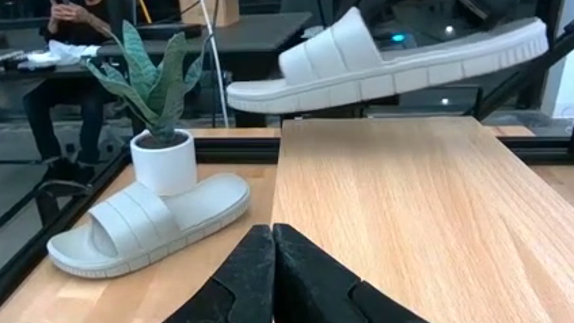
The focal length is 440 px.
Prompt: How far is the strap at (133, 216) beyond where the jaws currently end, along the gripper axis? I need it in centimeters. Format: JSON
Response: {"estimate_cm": 35.5}

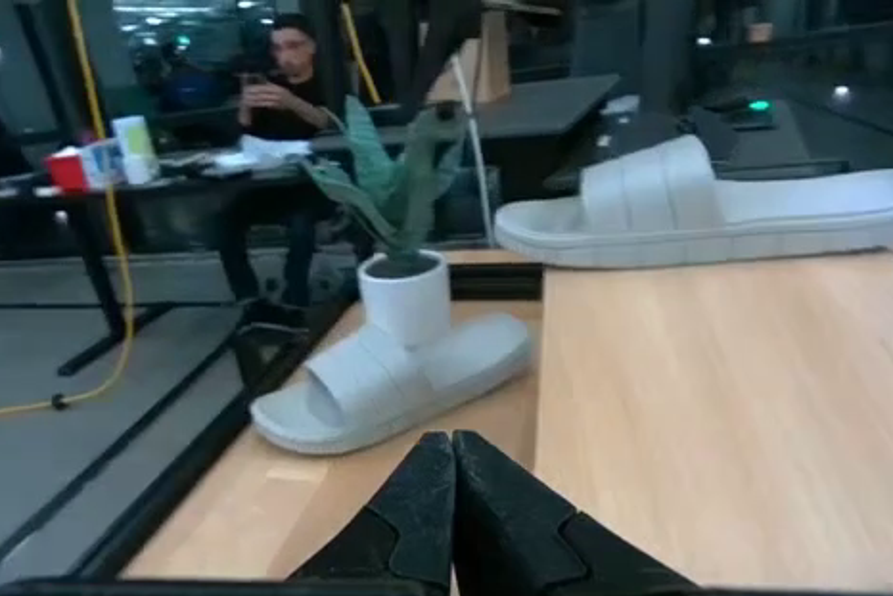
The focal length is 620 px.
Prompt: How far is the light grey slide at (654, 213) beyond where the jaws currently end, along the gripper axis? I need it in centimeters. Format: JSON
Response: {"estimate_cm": 28.1}

